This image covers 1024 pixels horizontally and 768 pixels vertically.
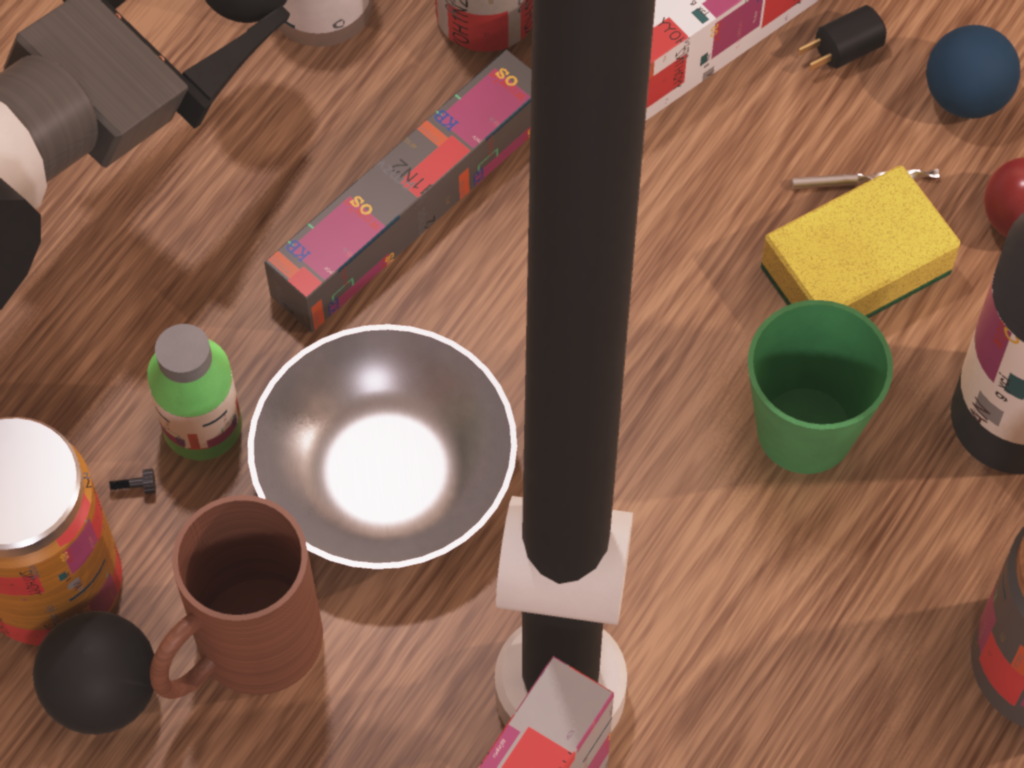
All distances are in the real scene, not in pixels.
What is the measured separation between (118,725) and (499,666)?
0.207m

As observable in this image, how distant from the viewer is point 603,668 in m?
1.406

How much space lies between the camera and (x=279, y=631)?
53.74 inches

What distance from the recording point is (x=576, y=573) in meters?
1.227

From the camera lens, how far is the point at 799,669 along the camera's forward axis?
1.442 m

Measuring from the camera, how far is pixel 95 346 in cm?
153.3

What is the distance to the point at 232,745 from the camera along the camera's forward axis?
1.424 metres

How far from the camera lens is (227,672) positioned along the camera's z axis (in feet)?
4.635

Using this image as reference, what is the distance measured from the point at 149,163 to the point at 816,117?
1.348ft

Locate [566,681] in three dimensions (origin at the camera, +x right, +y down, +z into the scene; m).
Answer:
(0.026, 0.144, 1.253)

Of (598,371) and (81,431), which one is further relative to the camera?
(81,431)

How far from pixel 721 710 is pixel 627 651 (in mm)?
62

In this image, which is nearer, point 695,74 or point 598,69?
point 598,69

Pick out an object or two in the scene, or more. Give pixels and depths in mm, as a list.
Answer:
- ball (94, 672): 1375 mm

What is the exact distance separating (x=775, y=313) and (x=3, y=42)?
530mm

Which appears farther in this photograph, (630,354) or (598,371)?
(630,354)

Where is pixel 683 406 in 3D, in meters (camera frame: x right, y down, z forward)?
(0.100, 0.013, 1.514)

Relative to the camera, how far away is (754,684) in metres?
1.438
